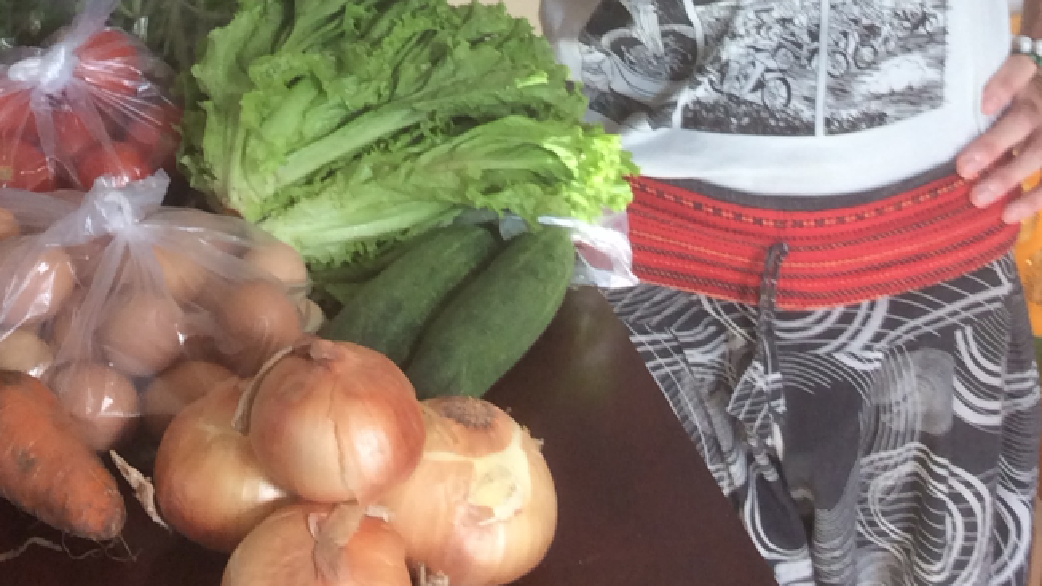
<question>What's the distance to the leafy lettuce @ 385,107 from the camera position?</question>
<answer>1.09 m</answer>
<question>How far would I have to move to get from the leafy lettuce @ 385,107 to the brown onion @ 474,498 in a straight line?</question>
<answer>0.30 m</answer>
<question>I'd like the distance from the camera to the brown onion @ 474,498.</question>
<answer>0.85 m</answer>
